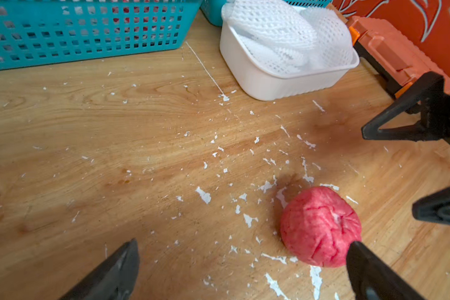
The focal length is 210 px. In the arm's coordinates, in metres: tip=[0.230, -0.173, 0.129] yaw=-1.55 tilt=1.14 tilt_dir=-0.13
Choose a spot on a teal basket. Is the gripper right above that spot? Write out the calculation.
Teal basket: at (34, 10)
Going straight down, the gripper lands at: (201, 275)
Gap right in the picture: about -0.182 m
Gap up in the picture: about 0.173 m
Picture right, in the arm's axes = (cos(yaw), sin(yaw)) = (cos(-1.55), sin(-1.55)) = (0.021, -1.000)
Picture up, in the arm's axes = (-sin(yaw), cos(yaw)) = (1.000, 0.021)
Move = gap right * picture right + gap up * picture up = -0.182 * (0.021, -1.000) + 0.173 * (1.000, 0.021) = (0.169, 0.186) m
New position = tip + move = (0.230, -0.173) + (0.169, 0.186) = (0.399, 0.013) m
Length of the move = sqrt(0.169^2 + 0.186^2) = 0.251 m
Lined up (within 0.02 m)? 0.251 >= 0.02, so no
